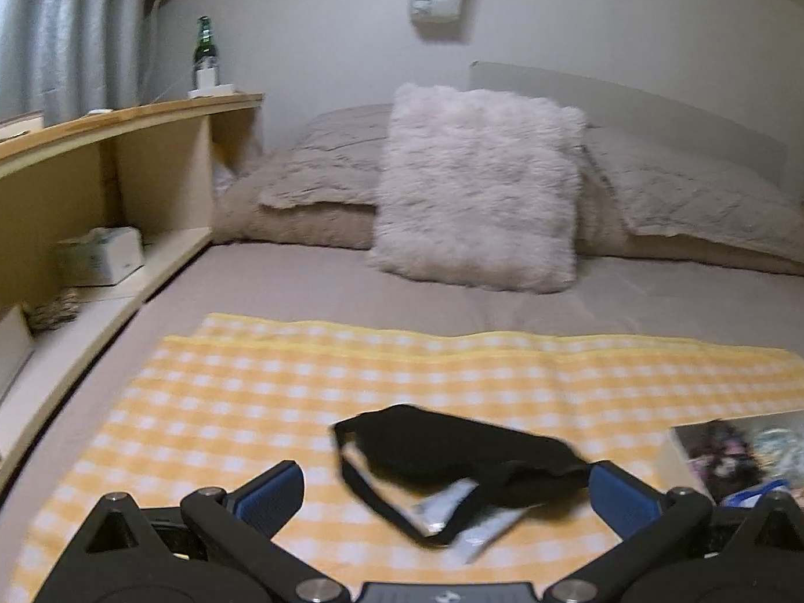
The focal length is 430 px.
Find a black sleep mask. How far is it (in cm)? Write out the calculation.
Location: (464, 456)
Opposite edges: (338, 457), (546, 504)
Apparent size = √((546 − 338)² + (504 − 457)²) = 213 px
True size ≈ 18.8 cm
Distance = focal length × true size ÷ apparent size = 430 × 18.8 ÷ 213 = 38.0 cm
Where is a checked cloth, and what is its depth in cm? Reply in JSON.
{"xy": [272, 393], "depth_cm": 45.0}
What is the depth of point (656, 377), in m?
0.523
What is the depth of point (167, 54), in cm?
77.9
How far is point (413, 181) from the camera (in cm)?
69.1
